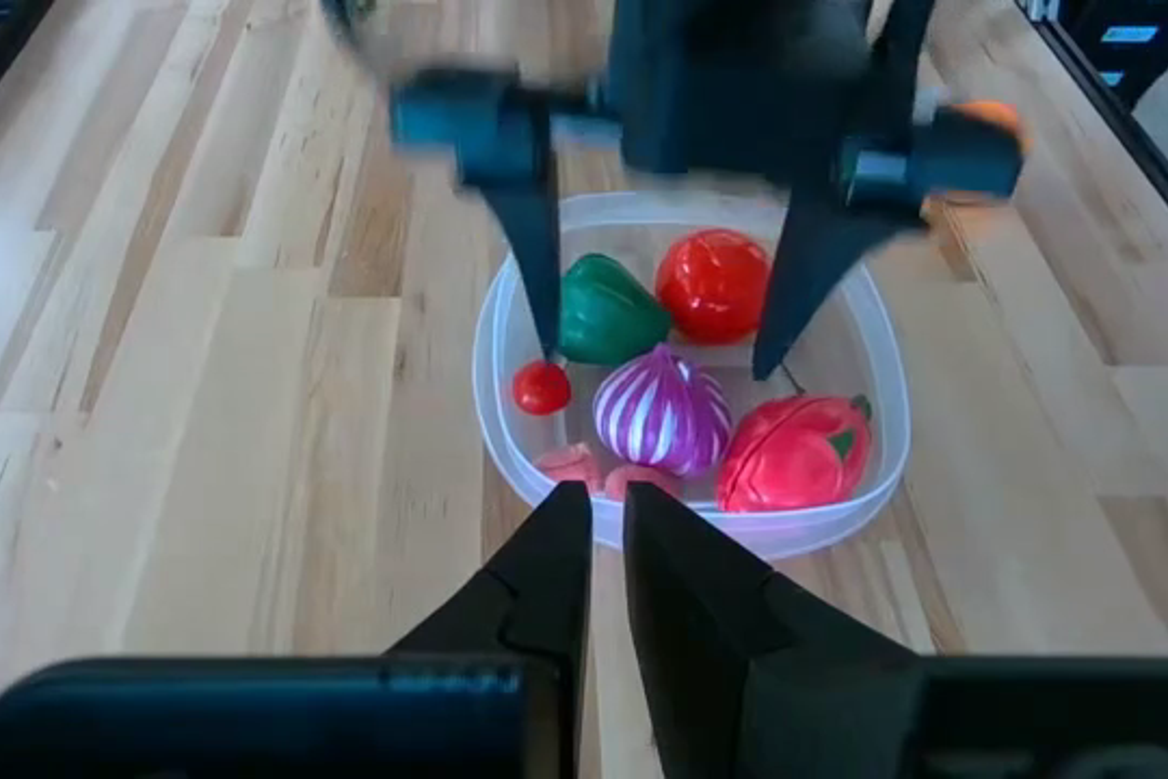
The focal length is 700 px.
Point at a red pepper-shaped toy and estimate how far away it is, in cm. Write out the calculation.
Pixel: (801, 442)
Endpoints: (725, 454), (868, 454)
Size in pixels = 868 - 725 = 143 px
Real size: about 5.3 cm
Depth = focal length * real size / size in pixels = 700 * 5.3 / 143 = 25.9 cm
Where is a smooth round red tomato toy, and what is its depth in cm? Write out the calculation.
Pixel: (714, 269)
Endpoints: (712, 230), (712, 342)
Size in pixels = 342 - 230 = 112 px
Real size: about 5.1 cm
Depth = focal length * real size / size in pixels = 700 * 5.1 / 112 = 31.9 cm
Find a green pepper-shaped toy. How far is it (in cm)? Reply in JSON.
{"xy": [615, 321], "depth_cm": 30.4}
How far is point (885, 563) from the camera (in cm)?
29.5
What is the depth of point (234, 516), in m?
0.297
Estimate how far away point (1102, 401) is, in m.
0.344
